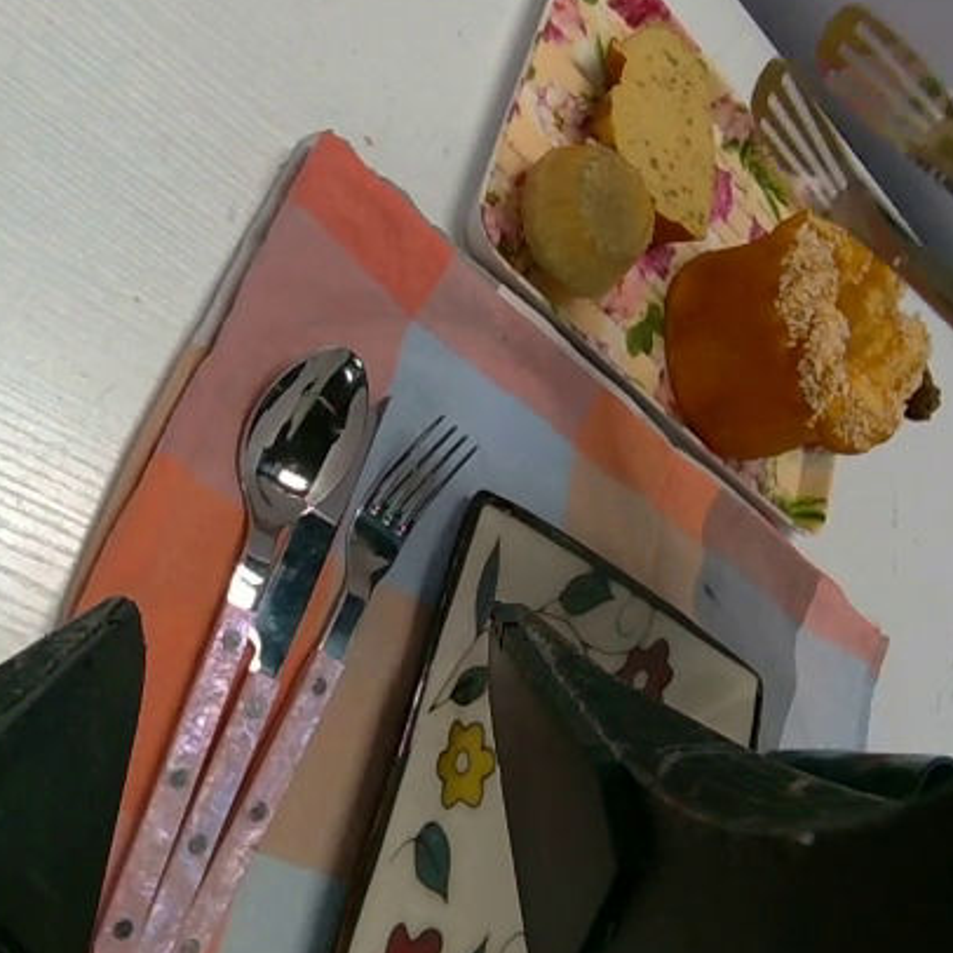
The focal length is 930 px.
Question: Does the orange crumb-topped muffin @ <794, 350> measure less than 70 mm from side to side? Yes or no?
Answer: No.

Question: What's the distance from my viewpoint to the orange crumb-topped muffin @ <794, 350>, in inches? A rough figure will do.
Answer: Around 16 in.

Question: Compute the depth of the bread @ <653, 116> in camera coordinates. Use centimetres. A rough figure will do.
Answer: I'd estimate 44 cm.

